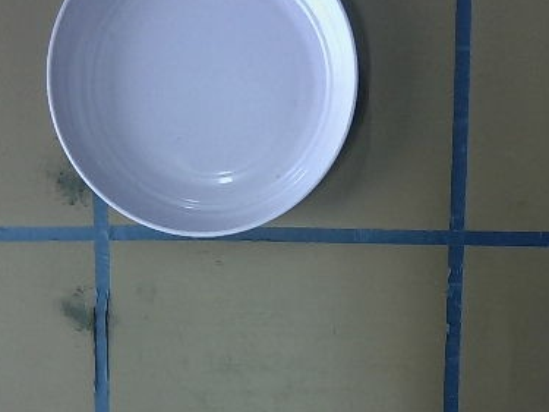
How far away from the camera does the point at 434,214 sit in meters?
0.439

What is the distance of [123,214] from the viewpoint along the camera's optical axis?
47.2cm

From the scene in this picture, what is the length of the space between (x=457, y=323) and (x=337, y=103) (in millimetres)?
164

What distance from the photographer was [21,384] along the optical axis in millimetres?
487

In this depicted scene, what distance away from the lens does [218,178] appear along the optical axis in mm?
457

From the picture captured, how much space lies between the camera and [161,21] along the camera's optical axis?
46.1 centimetres

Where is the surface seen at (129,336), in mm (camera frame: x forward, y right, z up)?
(473, -100, -91)

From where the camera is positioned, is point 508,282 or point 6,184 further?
point 6,184

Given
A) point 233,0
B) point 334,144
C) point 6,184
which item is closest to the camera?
point 334,144

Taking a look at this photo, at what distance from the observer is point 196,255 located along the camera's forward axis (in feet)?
1.525

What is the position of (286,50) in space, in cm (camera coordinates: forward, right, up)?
(45.0, 0.8, 10.1)

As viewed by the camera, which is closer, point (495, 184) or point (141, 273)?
point (495, 184)

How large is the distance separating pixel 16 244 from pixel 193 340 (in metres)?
0.141

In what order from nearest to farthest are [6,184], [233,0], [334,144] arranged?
[334,144] → [233,0] → [6,184]

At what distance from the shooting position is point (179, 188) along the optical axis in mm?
459

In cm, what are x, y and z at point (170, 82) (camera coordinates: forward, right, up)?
(46.2, -6.9, 8.1)

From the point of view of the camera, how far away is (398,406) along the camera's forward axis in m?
0.445

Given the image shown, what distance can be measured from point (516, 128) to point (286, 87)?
0.152 m

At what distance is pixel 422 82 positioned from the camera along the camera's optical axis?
0.439m

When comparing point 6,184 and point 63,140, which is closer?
point 63,140

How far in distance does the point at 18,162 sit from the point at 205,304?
16.2 centimetres

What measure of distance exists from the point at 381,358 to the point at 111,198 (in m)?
0.206

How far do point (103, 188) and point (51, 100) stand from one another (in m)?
0.064
